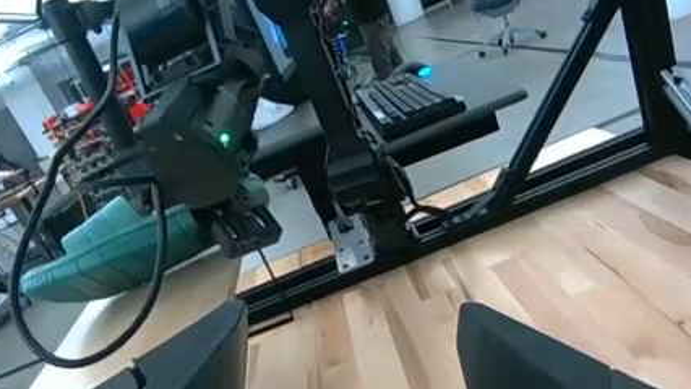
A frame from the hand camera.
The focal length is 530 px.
Prompt: Give me the direct distance from the point at (158, 357) to the point at (568, 242).
1. 0.602m
2. 1.032m
Response: 1

Prompt: How far is the point at (547, 266) from me, looking through this camera?
1. 0.990m
2. 0.580m
Response: 2

Prompt: Work out how far the point at (229, 216) is from the point at (159, 15).
1. 0.245m
2. 0.165m
Response: 2

